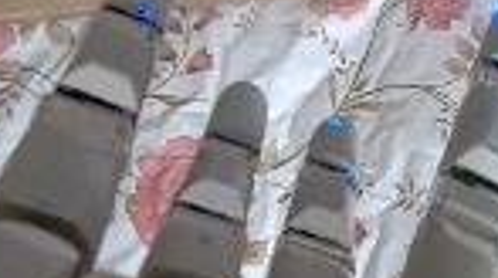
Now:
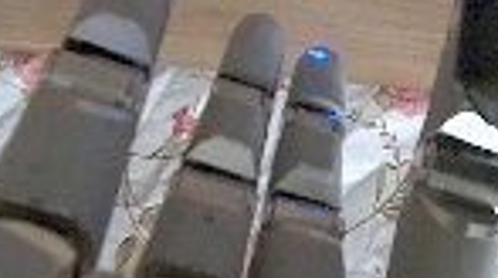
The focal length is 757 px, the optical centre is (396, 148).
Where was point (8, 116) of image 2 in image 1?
out of view
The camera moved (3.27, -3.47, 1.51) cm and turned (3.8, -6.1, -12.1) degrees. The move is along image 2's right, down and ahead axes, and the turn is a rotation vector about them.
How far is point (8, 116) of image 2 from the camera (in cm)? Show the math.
Same point in image 1: out of view, so can't triangulate
Depth: about 56.0 cm
